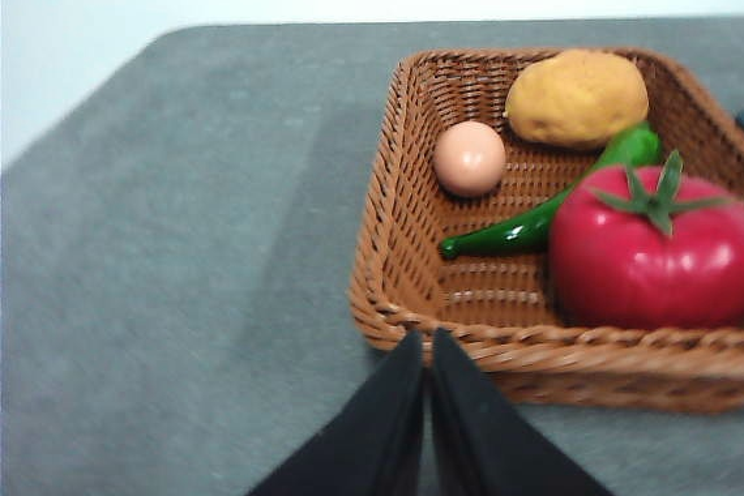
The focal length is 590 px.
| camera depth of the tomato at 657,251 | 22.2 cm. |
| measured depth of the brown wicker basket at 392,217 | 26.3 cm. |
| measured distance the small pale pink fruit at 469,157 to the tomato at 657,251 | 13.9 cm. |
| depth reading for the small pale pink fruit at 469,157 | 33.9 cm. |
| est. distance the orange-yellow fruit at 577,94 to the brown wicker basket at 392,217 | 17.0 cm. |
